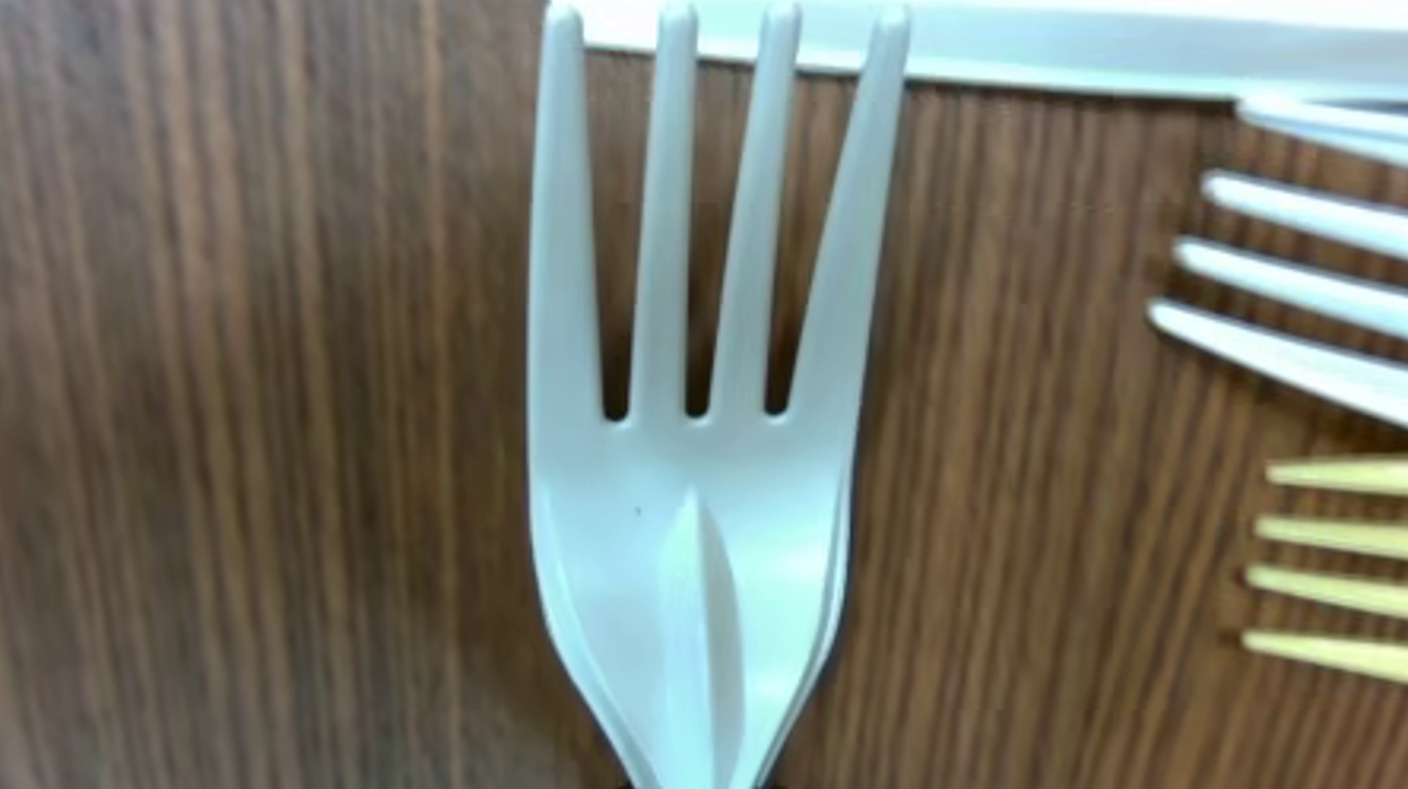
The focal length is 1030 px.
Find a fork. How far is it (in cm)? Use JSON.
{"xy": [689, 505], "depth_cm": 8.9}
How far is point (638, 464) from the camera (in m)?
0.088
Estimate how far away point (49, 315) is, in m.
0.080
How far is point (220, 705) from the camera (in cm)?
9.1
